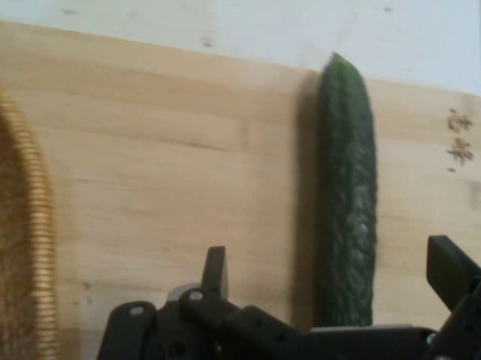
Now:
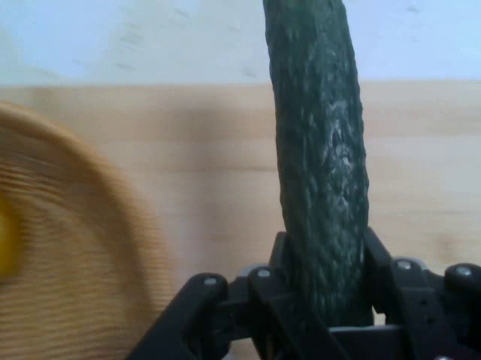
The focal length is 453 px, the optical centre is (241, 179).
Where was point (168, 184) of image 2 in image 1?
[91, 146]
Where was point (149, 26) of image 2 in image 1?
out of view
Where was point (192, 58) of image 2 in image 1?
[142, 12]
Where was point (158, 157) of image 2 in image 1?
[83, 114]
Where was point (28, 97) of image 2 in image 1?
out of view
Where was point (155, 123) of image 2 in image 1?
[86, 75]
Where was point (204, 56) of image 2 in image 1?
[155, 13]
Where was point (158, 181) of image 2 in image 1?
[79, 140]
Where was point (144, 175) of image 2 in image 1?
[64, 131]
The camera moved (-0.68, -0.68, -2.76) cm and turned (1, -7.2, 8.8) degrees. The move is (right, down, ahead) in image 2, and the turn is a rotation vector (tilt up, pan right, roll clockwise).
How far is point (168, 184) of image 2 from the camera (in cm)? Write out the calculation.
Match in image 1: (91, 146)
Lens distortion: small
With the camera's turn undone = (91, 146) rotated by (-1, 7.2, -8.8) degrees = (149, 173)
Disparity in x = 149 - 168 = -19 px
Pixels from centre = 149 - 241 = -92 px
Depth = (focal length × move right - pixels from centre × move ahead) / disparity = (453 × (-0.68) - (-92) × (-2.76)) / (-19) = (-308.04 - 253.92) / (-19) = -561.96 / (-19) = 29.6 cm
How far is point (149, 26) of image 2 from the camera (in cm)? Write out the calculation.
Match in image 1: out of view, so can't triangulate
Estimated depth ≈ 36.7 cm
